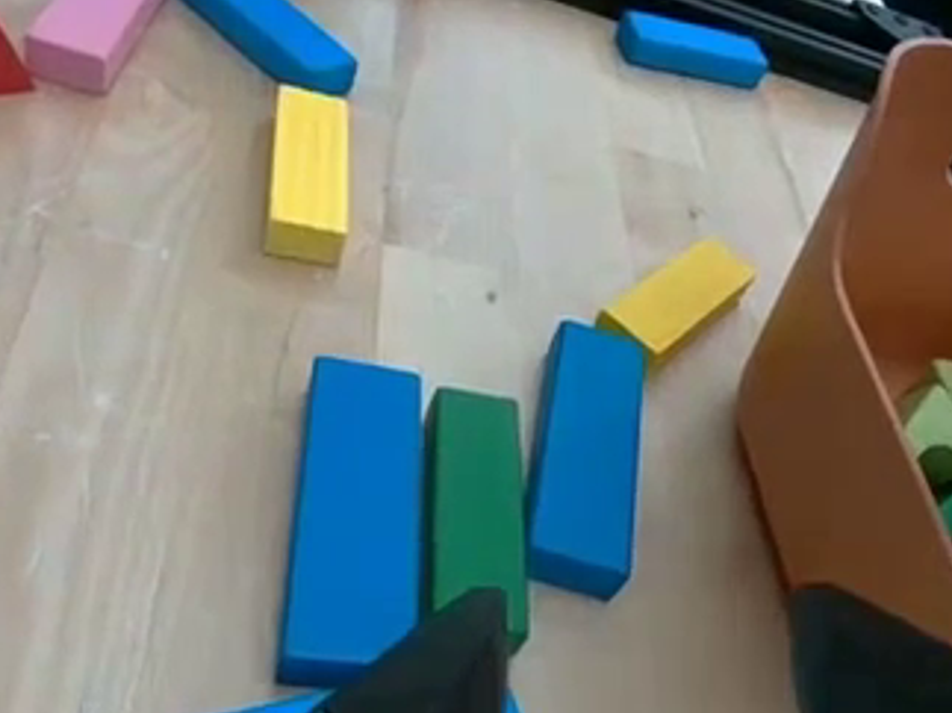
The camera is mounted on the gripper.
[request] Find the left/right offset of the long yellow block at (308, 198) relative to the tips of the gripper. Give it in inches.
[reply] 3.4 inches left
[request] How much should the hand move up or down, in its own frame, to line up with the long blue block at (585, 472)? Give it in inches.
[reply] 1.6 inches down
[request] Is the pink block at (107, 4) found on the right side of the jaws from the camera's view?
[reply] no
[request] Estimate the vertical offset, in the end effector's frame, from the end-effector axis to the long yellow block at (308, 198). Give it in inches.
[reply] 1.1 inches up
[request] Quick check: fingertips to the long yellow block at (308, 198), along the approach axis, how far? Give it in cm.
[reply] 21.0 centimeters
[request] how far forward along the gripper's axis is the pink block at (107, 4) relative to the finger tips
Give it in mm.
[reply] 258 millimeters
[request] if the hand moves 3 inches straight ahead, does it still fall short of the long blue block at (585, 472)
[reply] yes
